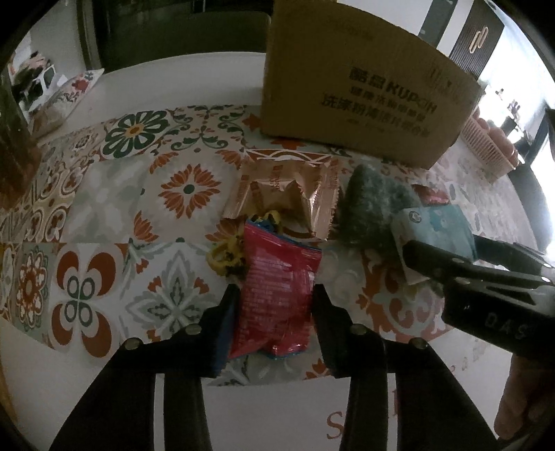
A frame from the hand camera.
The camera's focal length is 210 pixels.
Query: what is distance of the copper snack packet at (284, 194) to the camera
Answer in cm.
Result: Around 13.9 centimeters.
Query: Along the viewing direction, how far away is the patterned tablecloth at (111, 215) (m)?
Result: Around 0.145 meters.
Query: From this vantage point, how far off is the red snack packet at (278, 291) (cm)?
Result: Around 10.8 centimeters.
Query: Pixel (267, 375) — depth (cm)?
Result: Around 11.5 centimeters.
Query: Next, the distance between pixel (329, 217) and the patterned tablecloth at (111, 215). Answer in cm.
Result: Around 17.9 centimeters.
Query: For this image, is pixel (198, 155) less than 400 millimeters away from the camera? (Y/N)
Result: Y.
